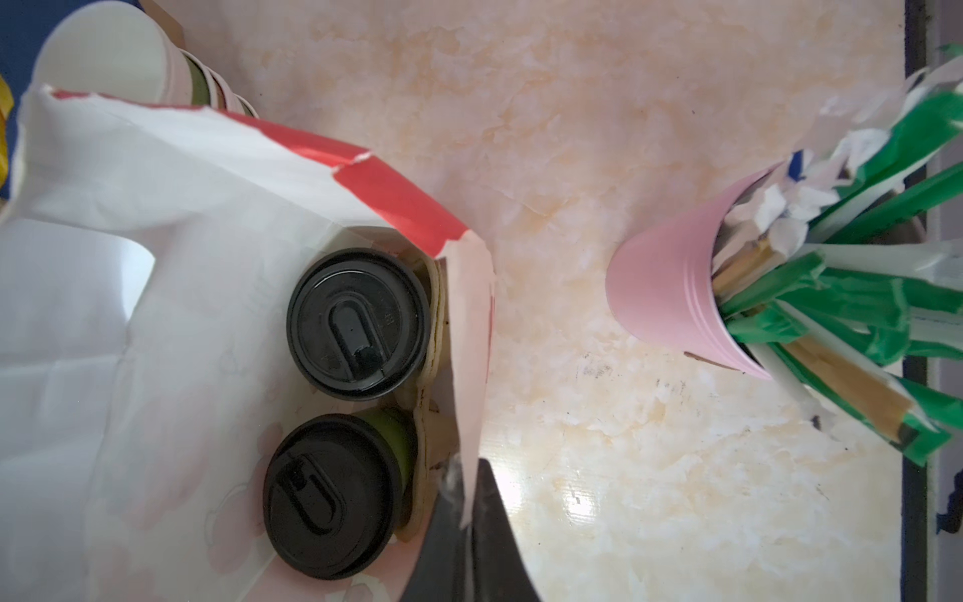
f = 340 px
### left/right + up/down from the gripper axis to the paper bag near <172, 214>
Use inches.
It's 3.8 inches to the left and 2.2 inches up in the gripper's frame.

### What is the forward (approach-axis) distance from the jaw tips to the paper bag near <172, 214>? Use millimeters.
49 millimeters along the approach axis.

